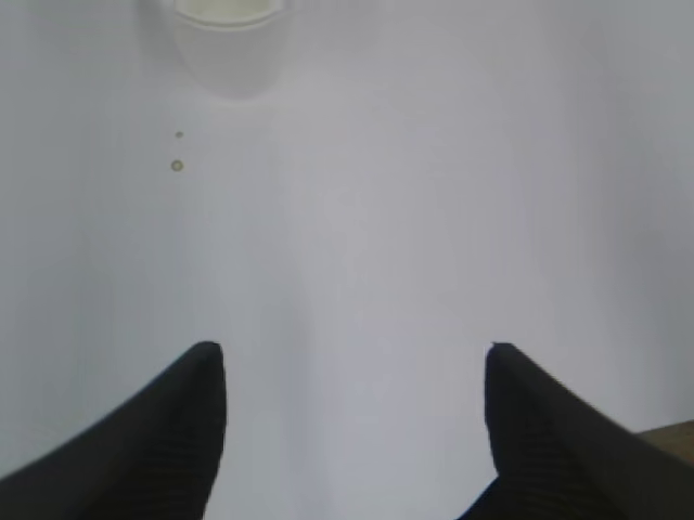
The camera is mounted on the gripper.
As the gripper's camera sees it, which way, up or down, to aim at the cup at (230, 48)?
Up
In image terms, is the cup at (230, 48) left of the end effector?
Yep
How much further along its pointing direction must the tool tip go to reach the level of the cup at (230, 48)?
7.7 inches
